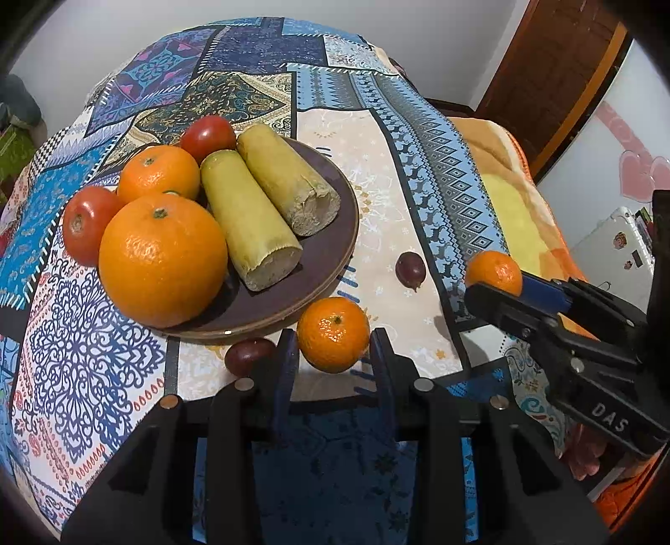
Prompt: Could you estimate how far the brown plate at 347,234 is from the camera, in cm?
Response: 16.3 cm from the camera.

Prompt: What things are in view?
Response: Oranges, tomatoes, pale green cylinders, dark red oval fruits, a plate, patterned cloth, grippers, a door

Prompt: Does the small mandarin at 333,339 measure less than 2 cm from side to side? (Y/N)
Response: N

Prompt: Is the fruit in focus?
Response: Yes, the fruit looks sharp and clear.

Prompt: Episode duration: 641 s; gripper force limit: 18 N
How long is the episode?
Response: The episode lasts 641 s.

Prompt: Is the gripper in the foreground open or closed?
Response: The gripper's jaws are open around a small orange fruit.

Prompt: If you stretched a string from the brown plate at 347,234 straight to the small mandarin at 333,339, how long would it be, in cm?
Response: About 7.4 cm.

